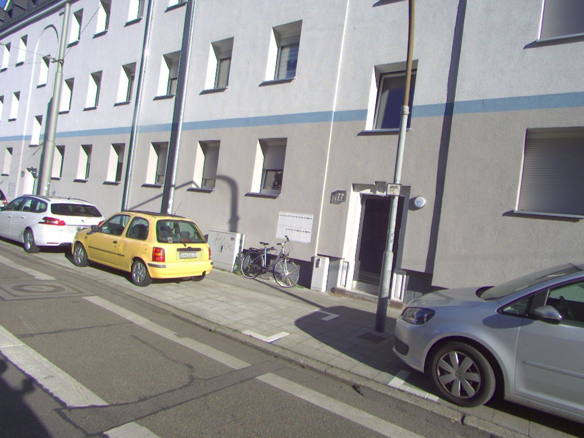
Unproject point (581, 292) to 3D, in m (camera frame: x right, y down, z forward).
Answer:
(2.63, 0.64, 3.20)

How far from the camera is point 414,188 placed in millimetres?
7636

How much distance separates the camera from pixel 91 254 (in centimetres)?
810

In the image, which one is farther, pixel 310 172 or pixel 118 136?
pixel 118 136

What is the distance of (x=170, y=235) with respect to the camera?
8254 mm

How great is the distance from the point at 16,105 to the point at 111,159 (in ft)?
38.9

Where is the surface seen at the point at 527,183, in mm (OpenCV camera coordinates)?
(4446, -640, 6717)

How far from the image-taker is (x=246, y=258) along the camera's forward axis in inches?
374

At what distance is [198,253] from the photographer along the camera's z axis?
7568mm

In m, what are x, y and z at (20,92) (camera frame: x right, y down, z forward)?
(-15.14, -6.76, 20.73)

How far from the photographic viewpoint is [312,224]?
8.93m

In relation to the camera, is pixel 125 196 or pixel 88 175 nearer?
pixel 125 196

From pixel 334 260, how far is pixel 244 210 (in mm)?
3085

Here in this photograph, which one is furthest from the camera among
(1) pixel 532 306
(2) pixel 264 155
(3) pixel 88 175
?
(3) pixel 88 175

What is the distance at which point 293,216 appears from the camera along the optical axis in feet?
30.4

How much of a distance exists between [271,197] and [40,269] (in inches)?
217

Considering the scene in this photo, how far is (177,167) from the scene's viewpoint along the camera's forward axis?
11873 mm

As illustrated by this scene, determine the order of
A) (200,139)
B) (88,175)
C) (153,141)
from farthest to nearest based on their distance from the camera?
(88,175) > (153,141) > (200,139)

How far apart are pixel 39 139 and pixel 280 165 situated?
15647mm

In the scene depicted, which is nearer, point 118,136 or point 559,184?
point 559,184

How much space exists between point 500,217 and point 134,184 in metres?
11.9

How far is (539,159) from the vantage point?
6642mm

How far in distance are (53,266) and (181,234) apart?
3263 millimetres
